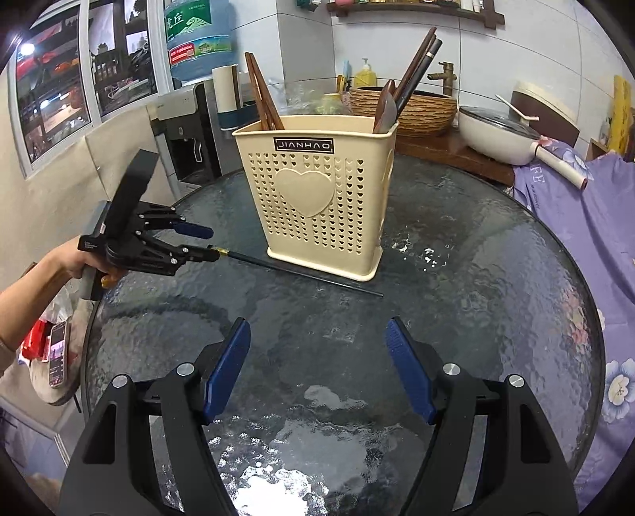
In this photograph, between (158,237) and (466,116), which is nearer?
(158,237)

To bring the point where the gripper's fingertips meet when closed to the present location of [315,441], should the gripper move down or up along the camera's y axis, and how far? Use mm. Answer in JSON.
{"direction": "down", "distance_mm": 103}

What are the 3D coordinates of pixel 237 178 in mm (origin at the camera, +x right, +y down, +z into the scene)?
(-175, -172, 502)

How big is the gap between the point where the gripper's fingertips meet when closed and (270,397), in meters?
0.10

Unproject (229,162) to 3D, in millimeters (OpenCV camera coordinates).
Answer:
(-339, -364, 854)

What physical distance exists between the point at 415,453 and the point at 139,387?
183 millimetres

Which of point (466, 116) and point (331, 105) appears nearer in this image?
point (466, 116)

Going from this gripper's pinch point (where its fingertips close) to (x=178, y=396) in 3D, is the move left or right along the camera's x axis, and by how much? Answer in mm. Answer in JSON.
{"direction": "left", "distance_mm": 45}

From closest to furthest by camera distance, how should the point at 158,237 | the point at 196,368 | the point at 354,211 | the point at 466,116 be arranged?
the point at 196,368
the point at 354,211
the point at 158,237
the point at 466,116

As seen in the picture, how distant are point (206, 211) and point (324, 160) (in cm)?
30.7

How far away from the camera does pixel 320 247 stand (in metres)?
0.26

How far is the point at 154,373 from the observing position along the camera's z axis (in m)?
0.19

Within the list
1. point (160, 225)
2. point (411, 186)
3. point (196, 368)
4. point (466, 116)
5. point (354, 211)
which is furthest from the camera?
point (466, 116)

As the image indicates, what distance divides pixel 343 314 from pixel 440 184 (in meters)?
0.35

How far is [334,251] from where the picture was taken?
0.819ft

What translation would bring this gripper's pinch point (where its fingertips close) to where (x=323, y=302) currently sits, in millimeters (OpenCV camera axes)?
(5, 10, 115)

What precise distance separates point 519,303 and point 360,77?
1.06m

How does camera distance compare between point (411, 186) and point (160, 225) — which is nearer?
point (160, 225)

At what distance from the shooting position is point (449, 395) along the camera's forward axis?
0.198ft

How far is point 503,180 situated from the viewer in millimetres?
508

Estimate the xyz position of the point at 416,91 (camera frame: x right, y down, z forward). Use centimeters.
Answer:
(40.5, -67.0, 77.1)

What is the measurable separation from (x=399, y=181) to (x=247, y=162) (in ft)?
1.04

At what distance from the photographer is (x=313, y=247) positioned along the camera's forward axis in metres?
0.26

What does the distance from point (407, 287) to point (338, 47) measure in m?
1.20

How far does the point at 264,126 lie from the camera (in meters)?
0.23

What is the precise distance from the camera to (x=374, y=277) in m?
0.26

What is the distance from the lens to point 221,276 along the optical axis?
28.3cm
